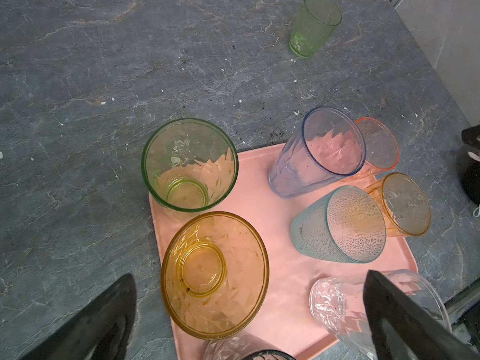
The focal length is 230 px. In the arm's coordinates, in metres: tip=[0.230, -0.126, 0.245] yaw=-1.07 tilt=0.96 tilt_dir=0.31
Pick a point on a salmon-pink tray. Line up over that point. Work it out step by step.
Salmon-pink tray: pixel (297, 335)
Spot straight below the gripper: (200, 283)
Offset right in the image ≈ 0.131 m
Offset up in the image ≈ -0.057 m
Image right, in the arm's axes = (cos(yaw), sin(yaw)) = (cos(-1.07), sin(-1.07)) = (0.480, -0.877)
Image up, in the arm's axes = (-sin(yaw), cos(yaw)) = (0.877, 0.480)
Move = offset right × image right + offset up × image up = 0.131 × (0.480, -0.877) + (-0.057) × (0.877, 0.480) = (0.013, -0.142) m
Target = tip + move = (0.230, -0.126) + (0.013, -0.142) = (0.243, -0.268) m
Distance to move = √(0.013² + (-0.142)²) = 0.143 m
Lined up before moving (within 0.02 m)? 0.143 ≥ 0.02, so no
